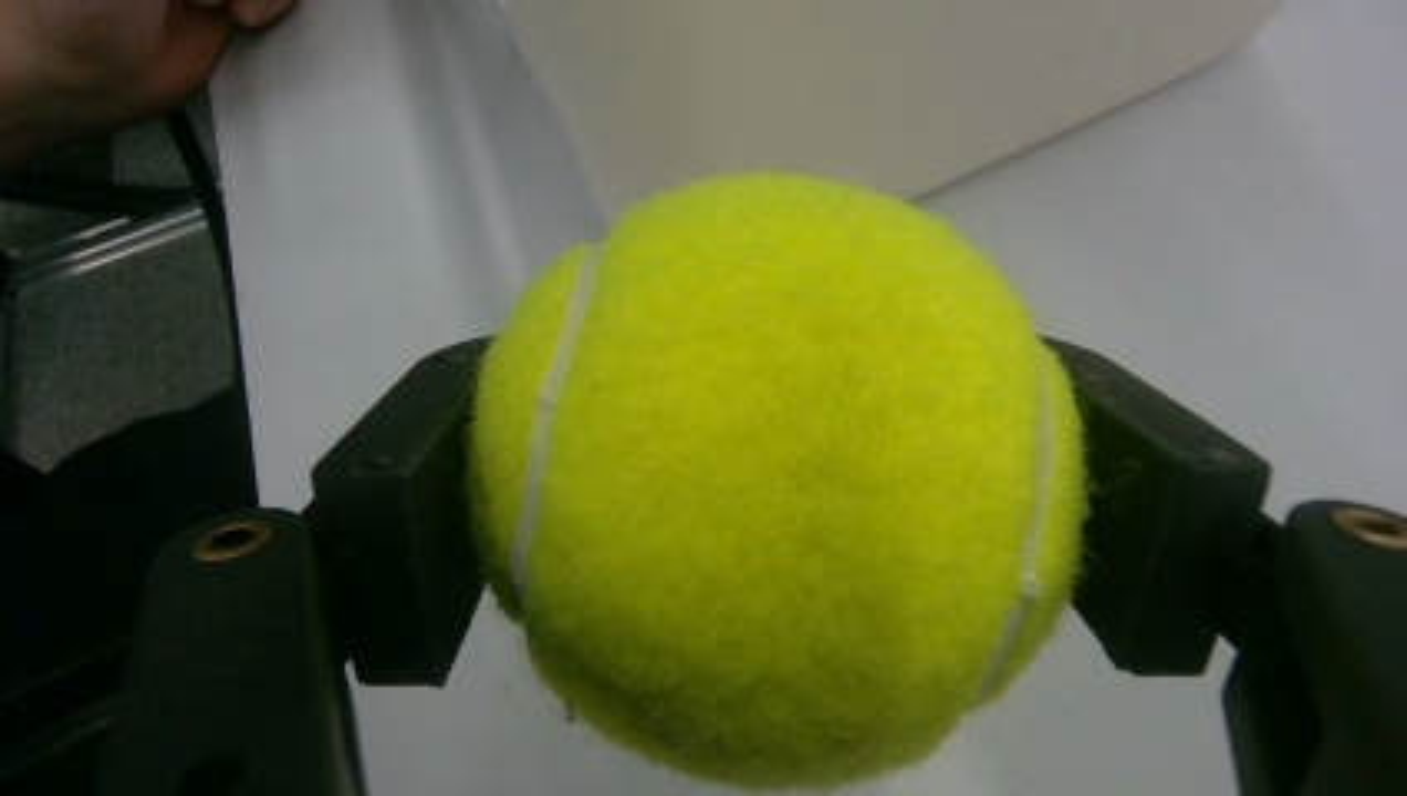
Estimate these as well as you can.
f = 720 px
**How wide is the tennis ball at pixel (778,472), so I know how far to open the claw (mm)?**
57 millimeters

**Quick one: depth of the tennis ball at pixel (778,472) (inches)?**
2.5 inches

